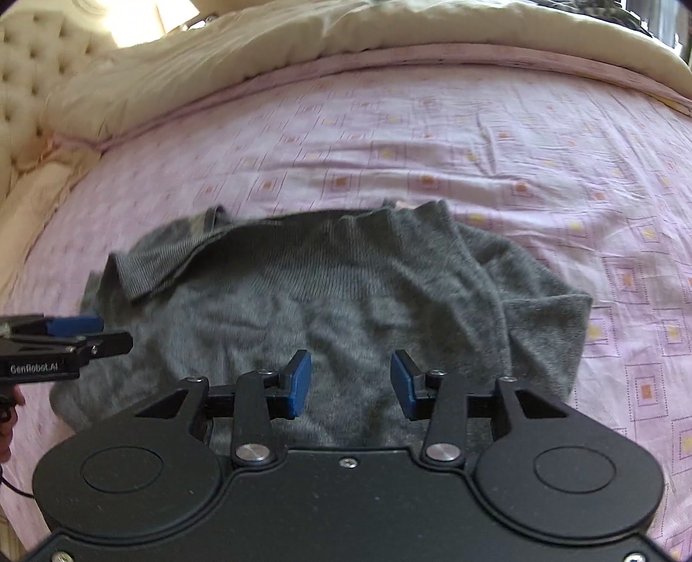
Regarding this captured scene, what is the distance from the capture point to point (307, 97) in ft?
1.404

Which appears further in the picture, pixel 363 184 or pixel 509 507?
pixel 363 184

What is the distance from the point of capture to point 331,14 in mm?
421

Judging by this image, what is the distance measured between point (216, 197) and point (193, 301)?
0.137 metres

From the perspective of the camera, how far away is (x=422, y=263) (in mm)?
216

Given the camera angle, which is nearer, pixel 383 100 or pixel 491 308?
pixel 491 308

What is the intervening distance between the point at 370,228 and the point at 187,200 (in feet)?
0.780

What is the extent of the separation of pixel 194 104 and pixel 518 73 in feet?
1.955

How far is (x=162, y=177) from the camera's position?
1.317 ft

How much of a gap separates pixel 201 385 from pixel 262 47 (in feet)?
1.934

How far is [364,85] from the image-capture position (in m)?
0.411

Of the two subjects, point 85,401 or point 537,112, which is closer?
point 85,401

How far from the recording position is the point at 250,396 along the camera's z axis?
0.265ft

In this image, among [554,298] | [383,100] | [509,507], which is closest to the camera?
[509,507]

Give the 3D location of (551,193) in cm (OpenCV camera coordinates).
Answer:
(16.9, -7.7, 22.8)

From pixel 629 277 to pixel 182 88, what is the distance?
744mm

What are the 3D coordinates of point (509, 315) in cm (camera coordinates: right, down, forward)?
(9.2, 1.8, 17.2)

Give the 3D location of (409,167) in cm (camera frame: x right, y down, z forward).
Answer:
(5.4, -10.8, 28.2)

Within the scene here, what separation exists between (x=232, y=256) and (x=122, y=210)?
29.3 centimetres

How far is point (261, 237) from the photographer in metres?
0.254

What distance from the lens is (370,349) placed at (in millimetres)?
192

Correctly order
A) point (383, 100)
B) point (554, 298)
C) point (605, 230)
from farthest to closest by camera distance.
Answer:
point (383, 100) > point (605, 230) > point (554, 298)

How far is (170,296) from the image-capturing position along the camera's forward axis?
0.255m
